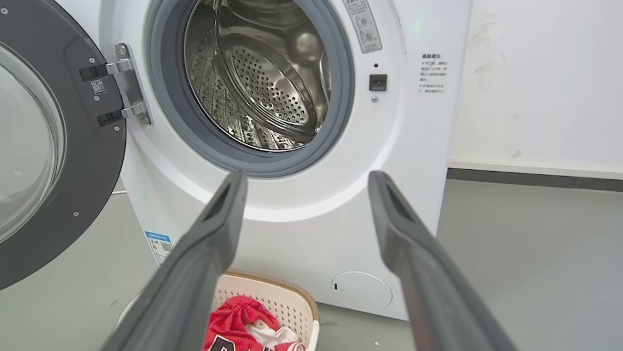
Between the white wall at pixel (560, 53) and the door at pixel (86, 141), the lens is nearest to the door.
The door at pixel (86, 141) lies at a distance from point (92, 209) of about 5 inches.
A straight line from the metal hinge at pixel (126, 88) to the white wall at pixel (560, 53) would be 41 inches long.
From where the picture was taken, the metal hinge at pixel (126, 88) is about 20 inches away.
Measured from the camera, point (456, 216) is 36 inches away.
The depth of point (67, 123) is 17 inches.
